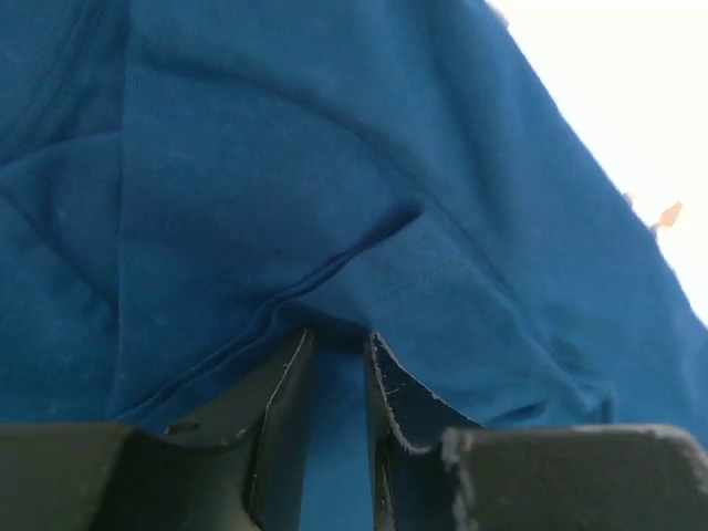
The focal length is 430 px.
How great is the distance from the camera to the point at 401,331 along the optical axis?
0.157 m

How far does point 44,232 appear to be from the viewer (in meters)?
0.120

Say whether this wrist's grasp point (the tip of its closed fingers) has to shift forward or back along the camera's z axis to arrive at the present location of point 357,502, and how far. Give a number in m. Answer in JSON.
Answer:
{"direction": "forward", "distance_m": 0.029}

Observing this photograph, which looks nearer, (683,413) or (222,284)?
(222,284)

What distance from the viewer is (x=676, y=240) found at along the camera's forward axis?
0.708ft

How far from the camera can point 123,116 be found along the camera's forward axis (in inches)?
4.68

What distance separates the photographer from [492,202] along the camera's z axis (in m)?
0.158

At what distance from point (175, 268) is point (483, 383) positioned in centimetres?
12.4

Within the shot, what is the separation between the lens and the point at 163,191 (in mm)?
123

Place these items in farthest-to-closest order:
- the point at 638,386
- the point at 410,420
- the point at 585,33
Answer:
the point at 638,386 → the point at 585,33 → the point at 410,420

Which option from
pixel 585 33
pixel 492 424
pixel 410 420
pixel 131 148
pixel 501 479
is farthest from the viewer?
pixel 492 424

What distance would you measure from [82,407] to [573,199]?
189mm

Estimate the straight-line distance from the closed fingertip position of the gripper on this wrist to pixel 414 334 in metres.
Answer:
0.030

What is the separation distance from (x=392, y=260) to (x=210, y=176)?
0.213ft

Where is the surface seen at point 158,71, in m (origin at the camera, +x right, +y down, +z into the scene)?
(-0.056, -0.055, 0.118)

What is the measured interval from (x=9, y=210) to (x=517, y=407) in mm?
192

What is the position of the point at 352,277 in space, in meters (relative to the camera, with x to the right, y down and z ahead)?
(-0.003, 0.003, 0.147)

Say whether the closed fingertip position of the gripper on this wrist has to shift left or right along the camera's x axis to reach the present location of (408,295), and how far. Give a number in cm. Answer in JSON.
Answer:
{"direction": "right", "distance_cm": 2.5}

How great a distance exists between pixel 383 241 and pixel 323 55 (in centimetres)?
6.1

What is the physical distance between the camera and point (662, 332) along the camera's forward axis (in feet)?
0.680

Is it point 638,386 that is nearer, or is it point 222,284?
point 222,284

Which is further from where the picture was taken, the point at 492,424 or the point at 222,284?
the point at 492,424

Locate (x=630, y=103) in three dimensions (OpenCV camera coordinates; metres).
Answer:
(0.113, -0.069, 0.178)

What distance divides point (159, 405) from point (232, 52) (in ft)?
0.360

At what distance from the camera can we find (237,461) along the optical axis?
0.061 m

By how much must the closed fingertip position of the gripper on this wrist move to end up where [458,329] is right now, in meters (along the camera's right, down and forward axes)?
(0.045, -0.001, 0.017)

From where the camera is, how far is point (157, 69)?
118mm
